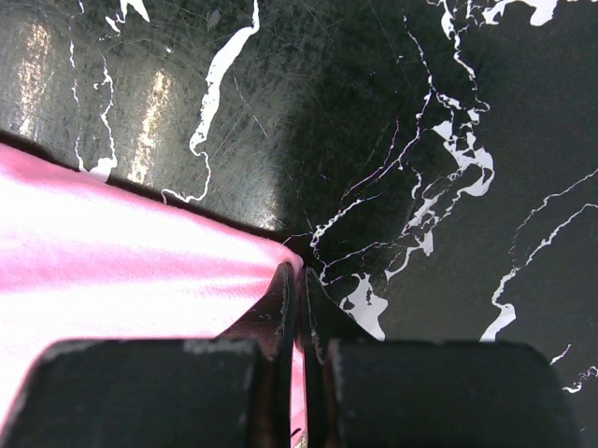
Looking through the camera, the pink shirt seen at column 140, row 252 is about 15cm away.
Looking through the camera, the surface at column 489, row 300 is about 15cm away.
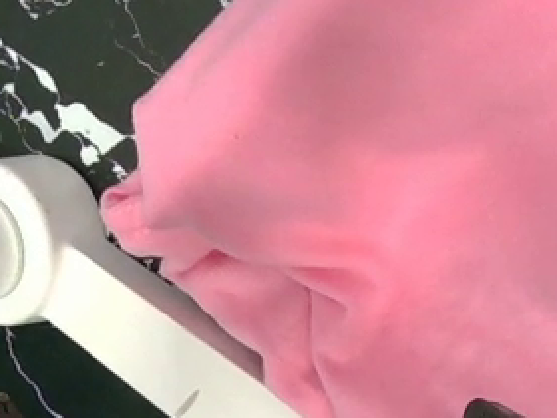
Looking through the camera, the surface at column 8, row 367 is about 30cm away.
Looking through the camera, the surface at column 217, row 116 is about 17cm away.
